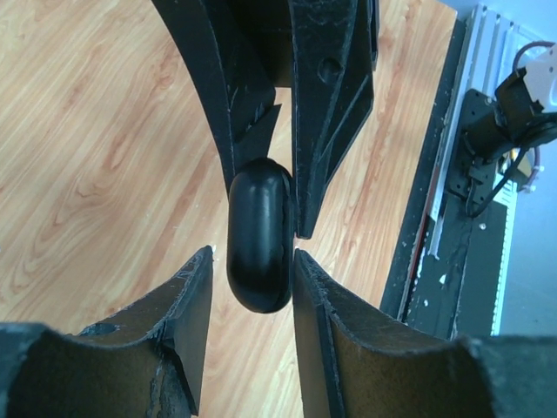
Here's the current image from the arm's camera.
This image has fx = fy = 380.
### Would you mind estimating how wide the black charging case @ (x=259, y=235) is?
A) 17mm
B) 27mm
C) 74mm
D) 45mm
B

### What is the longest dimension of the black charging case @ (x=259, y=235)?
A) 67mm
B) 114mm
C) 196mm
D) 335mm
A

